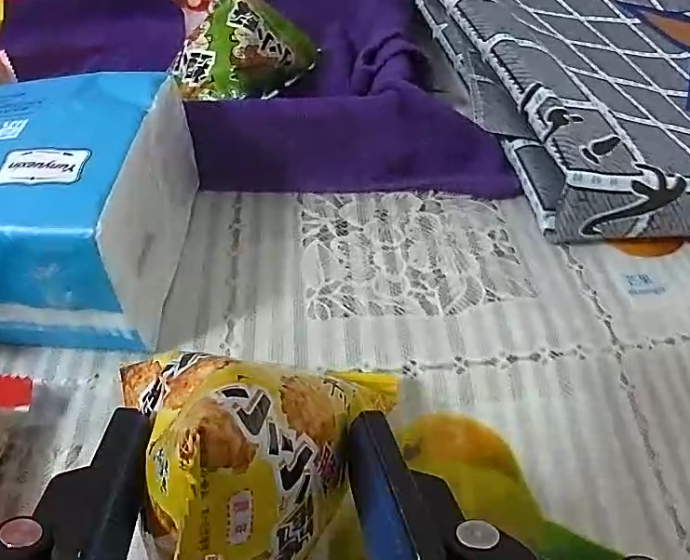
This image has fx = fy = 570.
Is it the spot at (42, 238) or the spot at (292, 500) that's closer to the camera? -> spot at (292, 500)
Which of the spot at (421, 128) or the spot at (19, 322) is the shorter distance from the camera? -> spot at (19, 322)
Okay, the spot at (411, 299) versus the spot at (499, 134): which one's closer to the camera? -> spot at (411, 299)
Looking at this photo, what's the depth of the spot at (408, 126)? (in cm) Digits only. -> 21.1
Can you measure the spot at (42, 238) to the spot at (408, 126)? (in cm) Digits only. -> 13.8
